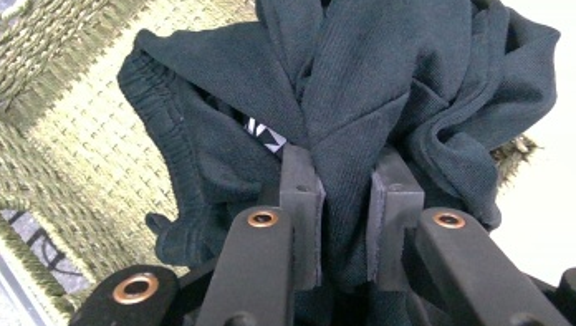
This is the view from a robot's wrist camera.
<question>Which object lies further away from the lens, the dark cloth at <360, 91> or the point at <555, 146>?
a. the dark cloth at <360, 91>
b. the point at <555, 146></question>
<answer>b</answer>
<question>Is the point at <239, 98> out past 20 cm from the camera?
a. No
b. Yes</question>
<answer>a</answer>
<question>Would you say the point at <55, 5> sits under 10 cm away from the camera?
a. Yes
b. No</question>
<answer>b</answer>
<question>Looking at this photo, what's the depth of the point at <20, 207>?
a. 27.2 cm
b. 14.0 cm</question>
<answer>a</answer>
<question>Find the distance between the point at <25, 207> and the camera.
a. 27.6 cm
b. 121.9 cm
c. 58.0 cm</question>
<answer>a</answer>
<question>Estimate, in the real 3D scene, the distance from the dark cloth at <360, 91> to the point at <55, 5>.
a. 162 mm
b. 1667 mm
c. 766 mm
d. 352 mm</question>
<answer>d</answer>
